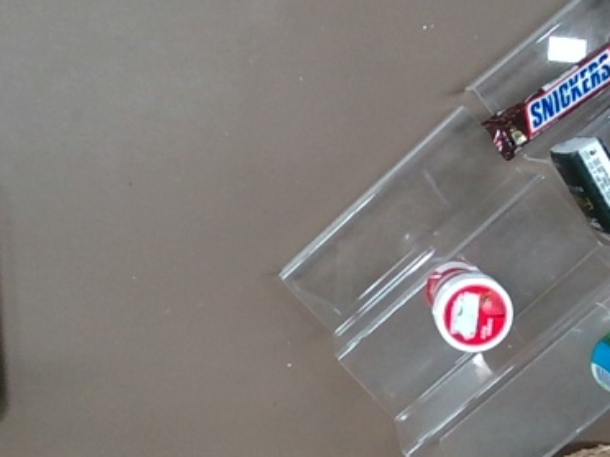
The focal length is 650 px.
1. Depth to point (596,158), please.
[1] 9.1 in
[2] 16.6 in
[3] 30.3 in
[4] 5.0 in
[2] 16.6 in
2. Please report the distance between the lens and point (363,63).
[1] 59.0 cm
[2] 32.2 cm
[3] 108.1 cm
[1] 59.0 cm
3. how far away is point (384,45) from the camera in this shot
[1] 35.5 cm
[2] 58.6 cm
[2] 58.6 cm
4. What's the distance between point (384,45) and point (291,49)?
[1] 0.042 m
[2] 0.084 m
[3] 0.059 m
[2] 0.084 m
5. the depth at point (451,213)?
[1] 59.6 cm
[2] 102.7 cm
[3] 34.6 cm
[1] 59.6 cm
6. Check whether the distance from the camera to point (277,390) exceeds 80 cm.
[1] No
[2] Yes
[1] No
